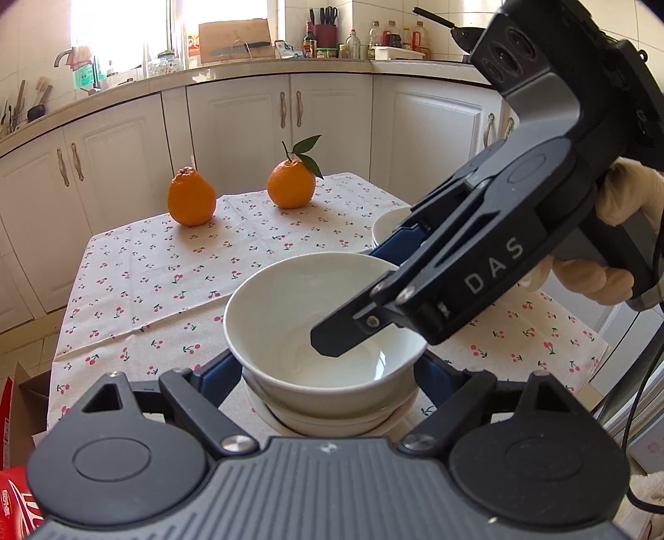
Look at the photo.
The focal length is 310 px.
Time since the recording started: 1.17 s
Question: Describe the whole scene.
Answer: A kitchen has pale cabinets along the walls and a counter holding bottles, knives and a cutting board. In the middle is a table with a patterned cloth, where fruit and white bowls sit. A black gripper reaches in from the bottom, and a gloved hand holds another black device on the right.

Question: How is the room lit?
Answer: Brightly, with daylight from a window

Question: I'd like to know which is nearer the camera: pixel (511, 247) or the white bowl near (284, 315). Use a full sentence.
Answer: Of pixel (511, 247) and the white bowl near (284, 315), nearest the camera position is pixel (511, 247).

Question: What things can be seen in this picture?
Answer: There are white bowls, two orange fruits, a patterned tablecloth, black grippers, a gloved hand, cabinets, a faucet, a cutting board, bottles and a black pan.

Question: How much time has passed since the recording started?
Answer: 1.17 s

Question: Estimate the distance that separates the point near (136, 287) and pixel (208, 227). Use a full sentence.
Answer: Measured point to point, the point near (136, 287) and pixel (208, 227) are 16.5 centimetres apart.

Question: How big is the depth gap between pixel (282, 106) and pixel (433, 380)? Use a full sentence.
Answer: The camera's distance to pixel (282, 106) is greater than its distance to pixel (433, 380) by 92.1 centimetres.

